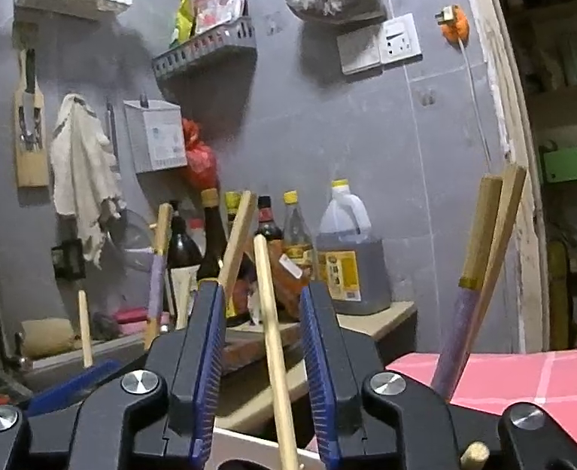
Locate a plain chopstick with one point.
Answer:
(283, 410)

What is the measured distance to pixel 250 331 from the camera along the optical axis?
825mm

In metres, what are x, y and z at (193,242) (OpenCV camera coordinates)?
(-0.198, 0.018, 0.961)

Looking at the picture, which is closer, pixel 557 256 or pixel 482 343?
pixel 482 343

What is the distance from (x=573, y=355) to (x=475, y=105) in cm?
50.3

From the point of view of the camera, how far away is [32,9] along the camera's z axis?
78.3 centimetres

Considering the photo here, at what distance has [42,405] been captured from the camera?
0.17 metres

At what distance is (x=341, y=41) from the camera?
880 mm

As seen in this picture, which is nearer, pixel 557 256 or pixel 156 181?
pixel 156 181

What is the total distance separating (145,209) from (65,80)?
0.34 meters

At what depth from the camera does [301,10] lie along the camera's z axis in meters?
0.83

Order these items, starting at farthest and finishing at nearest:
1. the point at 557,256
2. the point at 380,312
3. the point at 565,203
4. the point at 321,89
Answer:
the point at 565,203
the point at 557,256
the point at 321,89
the point at 380,312

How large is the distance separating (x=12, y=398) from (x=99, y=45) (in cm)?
82.6

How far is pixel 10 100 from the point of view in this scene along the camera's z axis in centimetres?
75.5

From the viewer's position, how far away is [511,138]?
74.2 centimetres

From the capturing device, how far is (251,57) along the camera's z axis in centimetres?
102.0

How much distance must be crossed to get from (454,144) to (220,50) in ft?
1.78

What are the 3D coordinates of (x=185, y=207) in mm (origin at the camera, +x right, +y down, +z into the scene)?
(-240, -62, 1064)
